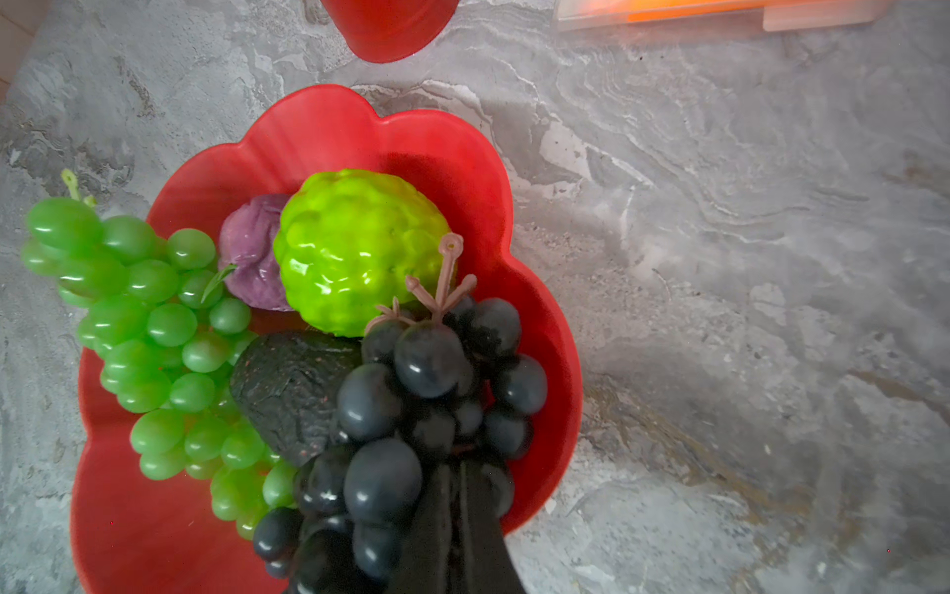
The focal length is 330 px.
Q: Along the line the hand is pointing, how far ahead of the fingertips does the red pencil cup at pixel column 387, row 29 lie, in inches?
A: 7.5 in
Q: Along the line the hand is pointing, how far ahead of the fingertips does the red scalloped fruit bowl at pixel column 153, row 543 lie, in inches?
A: 1.3 in
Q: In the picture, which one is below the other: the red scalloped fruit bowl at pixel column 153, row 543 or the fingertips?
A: the red scalloped fruit bowl at pixel column 153, row 543
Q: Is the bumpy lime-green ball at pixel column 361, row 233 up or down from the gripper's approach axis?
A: up
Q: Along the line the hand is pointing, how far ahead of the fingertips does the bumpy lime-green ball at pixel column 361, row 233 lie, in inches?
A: 2.1 in
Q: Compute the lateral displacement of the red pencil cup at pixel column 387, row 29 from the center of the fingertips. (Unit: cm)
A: 3.6 cm left
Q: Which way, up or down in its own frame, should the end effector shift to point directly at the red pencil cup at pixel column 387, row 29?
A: up
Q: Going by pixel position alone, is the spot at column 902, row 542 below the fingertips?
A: yes
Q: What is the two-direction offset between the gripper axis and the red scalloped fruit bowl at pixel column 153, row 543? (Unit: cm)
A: 14.4 cm left, 8.9 cm down
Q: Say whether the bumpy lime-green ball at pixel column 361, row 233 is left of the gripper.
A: yes
